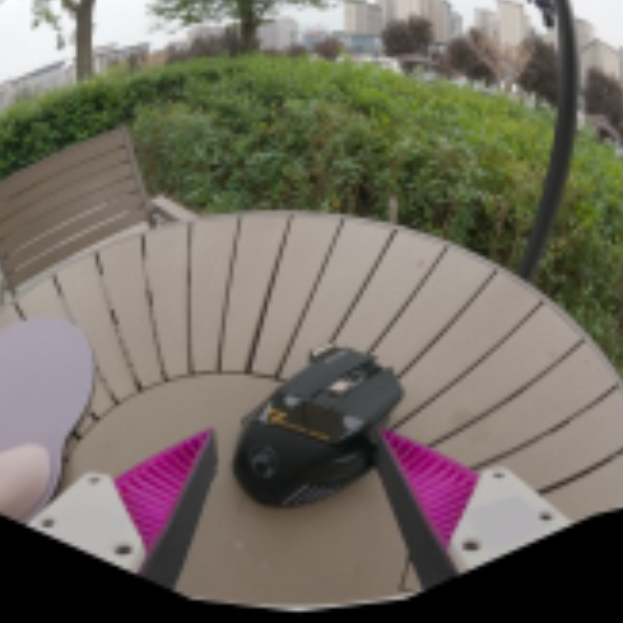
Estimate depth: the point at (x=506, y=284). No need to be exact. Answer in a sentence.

In this image, the depth of the point at (x=506, y=284) is roughly 35 centimetres.

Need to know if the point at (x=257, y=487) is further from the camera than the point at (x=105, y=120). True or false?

false

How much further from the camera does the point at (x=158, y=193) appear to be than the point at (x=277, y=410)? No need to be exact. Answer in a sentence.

In this image, the point at (x=158, y=193) is behind the point at (x=277, y=410) by roughly 218 centimetres.

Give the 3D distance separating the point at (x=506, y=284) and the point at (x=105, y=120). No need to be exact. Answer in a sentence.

From the point at (x=506, y=284) to the point at (x=105, y=120) it is 352 centimetres.

